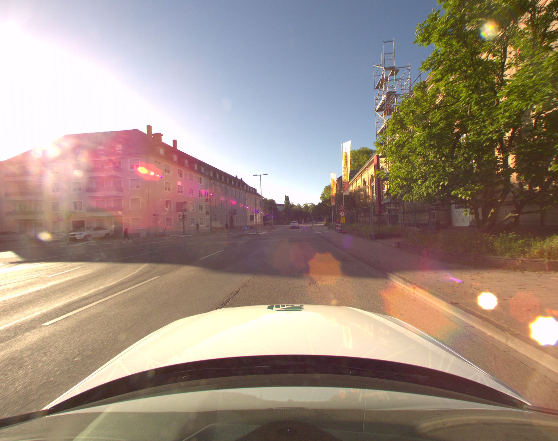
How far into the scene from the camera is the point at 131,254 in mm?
12365

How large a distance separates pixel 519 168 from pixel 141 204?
1387 inches

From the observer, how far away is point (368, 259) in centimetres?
782

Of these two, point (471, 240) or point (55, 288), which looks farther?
point (471, 240)

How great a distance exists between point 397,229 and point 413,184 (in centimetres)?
850

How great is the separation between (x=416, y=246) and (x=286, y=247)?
683cm

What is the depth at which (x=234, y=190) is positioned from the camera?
59.5m

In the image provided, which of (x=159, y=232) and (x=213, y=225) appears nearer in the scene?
(x=159, y=232)

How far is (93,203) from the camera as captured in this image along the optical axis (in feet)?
103

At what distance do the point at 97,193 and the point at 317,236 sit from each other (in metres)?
29.7

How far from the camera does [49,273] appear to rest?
764 cm

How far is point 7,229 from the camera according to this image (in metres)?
32.9

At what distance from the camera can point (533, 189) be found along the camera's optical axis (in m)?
8.12

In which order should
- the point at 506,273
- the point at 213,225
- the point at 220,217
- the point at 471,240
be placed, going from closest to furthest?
the point at 506,273, the point at 471,240, the point at 213,225, the point at 220,217

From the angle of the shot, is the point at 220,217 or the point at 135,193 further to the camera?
the point at 220,217

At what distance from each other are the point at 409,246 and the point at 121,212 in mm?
34537

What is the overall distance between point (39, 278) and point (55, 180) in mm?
35895

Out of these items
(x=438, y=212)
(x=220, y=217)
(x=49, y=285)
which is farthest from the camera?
(x=220, y=217)

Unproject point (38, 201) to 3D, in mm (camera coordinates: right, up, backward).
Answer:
(-34426, 2706, -32212)

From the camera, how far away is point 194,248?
13.4 meters

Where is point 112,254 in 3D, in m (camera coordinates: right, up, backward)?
(-9.36, -1.88, -12.55)

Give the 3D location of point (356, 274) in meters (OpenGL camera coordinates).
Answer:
(2.27, -1.54, -6.39)

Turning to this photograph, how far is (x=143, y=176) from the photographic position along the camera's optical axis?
99.9 ft
